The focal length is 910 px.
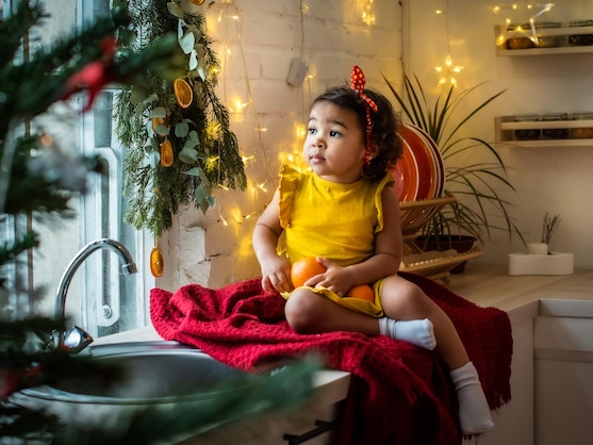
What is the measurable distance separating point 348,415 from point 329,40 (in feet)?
4.64

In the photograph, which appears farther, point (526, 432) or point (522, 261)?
point (522, 261)

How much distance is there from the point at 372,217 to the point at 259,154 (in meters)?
0.53

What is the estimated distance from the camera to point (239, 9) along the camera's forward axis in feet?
7.30

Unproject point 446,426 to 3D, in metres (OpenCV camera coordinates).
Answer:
(0.25, 0.34, 1.54)

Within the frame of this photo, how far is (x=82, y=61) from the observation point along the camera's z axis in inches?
14.7

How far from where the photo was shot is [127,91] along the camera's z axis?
74.7 inches

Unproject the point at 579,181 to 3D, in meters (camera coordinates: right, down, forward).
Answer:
(0.89, -0.13, 2.86)

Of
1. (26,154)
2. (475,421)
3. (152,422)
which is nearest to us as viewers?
(152,422)

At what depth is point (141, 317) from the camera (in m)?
2.10

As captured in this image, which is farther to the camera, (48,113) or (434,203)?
(434,203)

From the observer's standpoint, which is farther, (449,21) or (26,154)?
(449,21)

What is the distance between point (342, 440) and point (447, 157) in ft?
5.45

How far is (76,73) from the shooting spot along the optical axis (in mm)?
361

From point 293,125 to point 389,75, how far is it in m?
0.65

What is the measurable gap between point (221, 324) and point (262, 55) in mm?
902

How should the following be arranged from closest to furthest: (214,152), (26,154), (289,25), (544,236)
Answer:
(26,154), (214,152), (289,25), (544,236)

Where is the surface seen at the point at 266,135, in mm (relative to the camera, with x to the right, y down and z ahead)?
(-77, -223, 2330)

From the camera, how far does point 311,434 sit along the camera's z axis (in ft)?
4.59

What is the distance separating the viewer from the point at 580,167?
112 inches

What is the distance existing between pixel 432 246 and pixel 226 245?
788 millimetres

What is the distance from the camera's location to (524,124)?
280cm

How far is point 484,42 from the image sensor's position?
295 cm
